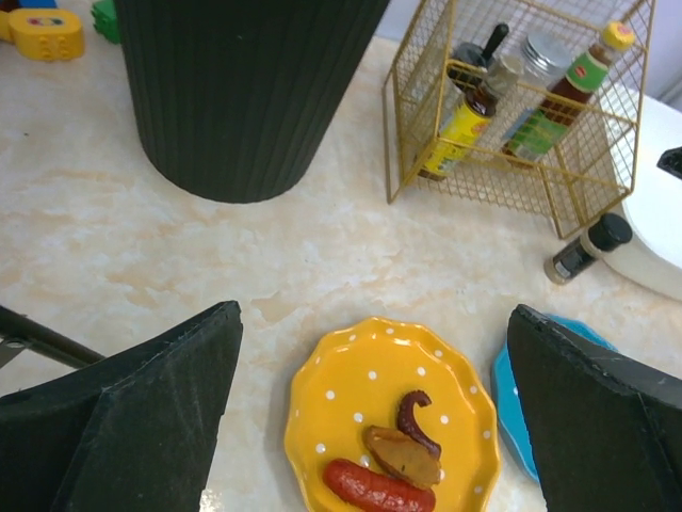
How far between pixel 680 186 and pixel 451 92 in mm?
546

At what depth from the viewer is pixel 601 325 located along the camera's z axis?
1.789 feet

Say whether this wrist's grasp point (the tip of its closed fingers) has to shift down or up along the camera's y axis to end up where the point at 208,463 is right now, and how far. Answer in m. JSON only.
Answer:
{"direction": "down", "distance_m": 0.036}

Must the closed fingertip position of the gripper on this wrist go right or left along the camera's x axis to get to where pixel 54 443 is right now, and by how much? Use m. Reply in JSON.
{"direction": "left", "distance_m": 0.049}

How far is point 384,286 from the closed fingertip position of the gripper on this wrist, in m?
0.335

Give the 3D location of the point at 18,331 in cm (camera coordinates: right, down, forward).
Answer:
(-15.1, 3.5, 22.4)

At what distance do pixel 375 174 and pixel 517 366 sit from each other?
447 mm

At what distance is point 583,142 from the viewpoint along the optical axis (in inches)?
23.46

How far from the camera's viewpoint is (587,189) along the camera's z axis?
0.564m

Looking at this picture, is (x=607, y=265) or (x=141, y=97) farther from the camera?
(x=607, y=265)

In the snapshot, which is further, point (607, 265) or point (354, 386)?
point (607, 265)

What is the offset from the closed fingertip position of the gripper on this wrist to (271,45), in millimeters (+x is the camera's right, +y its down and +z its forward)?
(-56, -159, 160)

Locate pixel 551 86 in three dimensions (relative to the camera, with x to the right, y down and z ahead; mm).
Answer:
(228, -183, 482)

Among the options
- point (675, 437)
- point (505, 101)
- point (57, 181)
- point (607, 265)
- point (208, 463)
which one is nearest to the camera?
point (675, 437)

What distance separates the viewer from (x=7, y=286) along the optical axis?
378 millimetres

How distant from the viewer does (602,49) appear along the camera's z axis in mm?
458

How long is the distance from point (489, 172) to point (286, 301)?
35.3 centimetres

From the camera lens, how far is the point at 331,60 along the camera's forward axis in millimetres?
341

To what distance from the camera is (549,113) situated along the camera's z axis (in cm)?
52.3

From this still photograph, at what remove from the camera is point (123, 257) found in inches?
16.43

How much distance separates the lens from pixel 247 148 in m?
0.403

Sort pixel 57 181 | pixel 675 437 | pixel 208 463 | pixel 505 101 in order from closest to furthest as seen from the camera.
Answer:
pixel 675 437, pixel 208 463, pixel 57 181, pixel 505 101

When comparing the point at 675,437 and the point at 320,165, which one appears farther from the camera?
the point at 320,165

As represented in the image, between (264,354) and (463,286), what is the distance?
235mm

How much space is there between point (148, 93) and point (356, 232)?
0.782ft

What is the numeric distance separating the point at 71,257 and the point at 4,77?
22.0cm

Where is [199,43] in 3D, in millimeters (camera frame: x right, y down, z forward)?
(-94, -142, 312)
